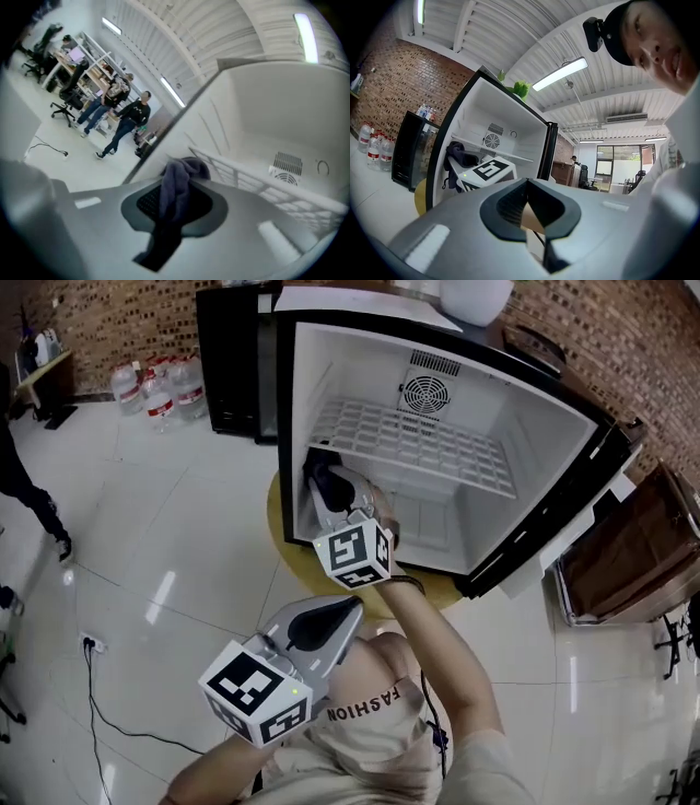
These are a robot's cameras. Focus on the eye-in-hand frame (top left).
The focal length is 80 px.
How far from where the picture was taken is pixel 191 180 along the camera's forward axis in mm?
89

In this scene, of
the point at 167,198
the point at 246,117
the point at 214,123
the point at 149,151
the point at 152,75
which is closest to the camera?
the point at 167,198

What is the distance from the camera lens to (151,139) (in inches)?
131.28

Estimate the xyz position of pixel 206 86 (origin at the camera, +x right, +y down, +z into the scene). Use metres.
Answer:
(0.055, -0.090, 0.131)

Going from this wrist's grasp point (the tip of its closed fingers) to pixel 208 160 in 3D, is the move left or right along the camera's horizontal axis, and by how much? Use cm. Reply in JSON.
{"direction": "right", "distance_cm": 5.3}

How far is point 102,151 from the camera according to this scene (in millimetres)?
1490

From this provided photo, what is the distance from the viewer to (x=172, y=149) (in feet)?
0.347

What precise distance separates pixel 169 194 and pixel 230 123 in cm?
19.2

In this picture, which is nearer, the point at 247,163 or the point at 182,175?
the point at 182,175

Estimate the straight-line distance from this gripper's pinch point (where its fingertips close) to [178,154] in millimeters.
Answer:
31

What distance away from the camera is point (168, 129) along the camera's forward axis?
0.362ft

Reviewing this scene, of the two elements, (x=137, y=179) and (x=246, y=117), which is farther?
(x=246, y=117)

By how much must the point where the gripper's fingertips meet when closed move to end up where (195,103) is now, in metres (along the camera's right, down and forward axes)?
(0.035, -0.101, 0.005)

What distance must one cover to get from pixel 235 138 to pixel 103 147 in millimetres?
2505

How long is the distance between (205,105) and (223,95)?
0.063 meters

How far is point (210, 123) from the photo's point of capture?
5.26 inches

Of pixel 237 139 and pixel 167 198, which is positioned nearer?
pixel 167 198

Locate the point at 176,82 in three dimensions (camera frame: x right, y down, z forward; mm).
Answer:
(-5, -1904, 2624)

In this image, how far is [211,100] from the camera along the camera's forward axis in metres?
0.125

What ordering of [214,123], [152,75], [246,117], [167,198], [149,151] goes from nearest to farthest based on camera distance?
[167,198] → [149,151] → [214,123] → [246,117] → [152,75]

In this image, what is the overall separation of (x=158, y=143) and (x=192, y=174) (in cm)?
5.9

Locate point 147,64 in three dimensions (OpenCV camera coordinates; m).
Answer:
(-1.021, -2.636, 2.349)

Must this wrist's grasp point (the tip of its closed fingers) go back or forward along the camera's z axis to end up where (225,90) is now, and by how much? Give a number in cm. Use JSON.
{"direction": "forward", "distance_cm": 3.6}

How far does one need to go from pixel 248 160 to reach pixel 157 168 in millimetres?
239

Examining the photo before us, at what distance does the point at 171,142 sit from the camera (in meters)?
0.104

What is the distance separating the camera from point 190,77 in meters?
2.071

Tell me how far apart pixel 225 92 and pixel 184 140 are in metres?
0.137
